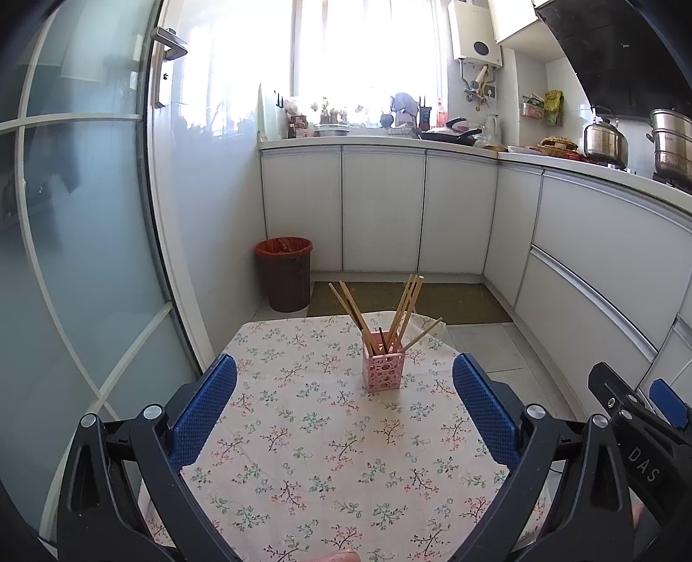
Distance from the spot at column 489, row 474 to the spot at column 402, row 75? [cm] 213.1
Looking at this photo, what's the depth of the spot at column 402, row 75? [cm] 144.8
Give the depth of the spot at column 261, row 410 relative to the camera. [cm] 45.4
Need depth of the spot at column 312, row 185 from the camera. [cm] 122.2
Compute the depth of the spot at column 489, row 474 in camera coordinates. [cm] 30.7
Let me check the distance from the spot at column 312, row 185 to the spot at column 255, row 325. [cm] 79.0
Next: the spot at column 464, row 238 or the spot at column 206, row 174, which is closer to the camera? spot at column 206, row 174
